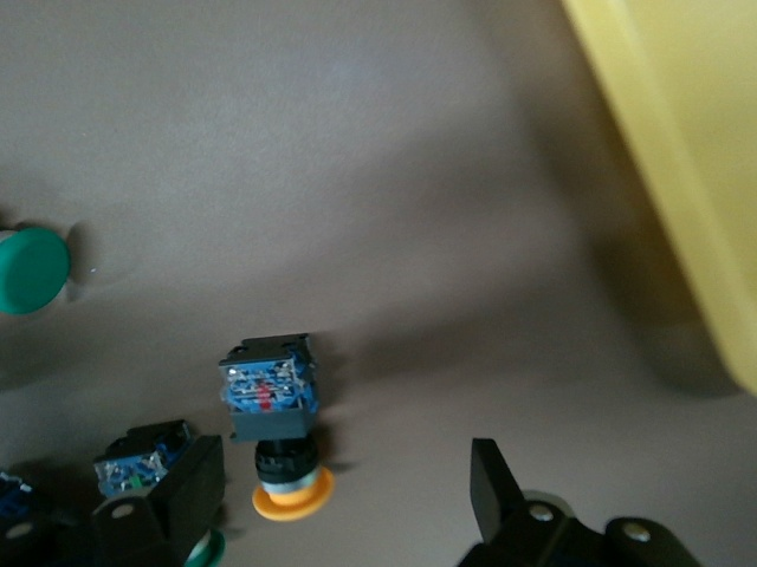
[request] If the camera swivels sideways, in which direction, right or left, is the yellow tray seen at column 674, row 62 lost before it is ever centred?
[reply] left
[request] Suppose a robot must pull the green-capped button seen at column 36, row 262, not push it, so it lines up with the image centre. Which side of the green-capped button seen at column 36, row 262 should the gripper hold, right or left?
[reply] right
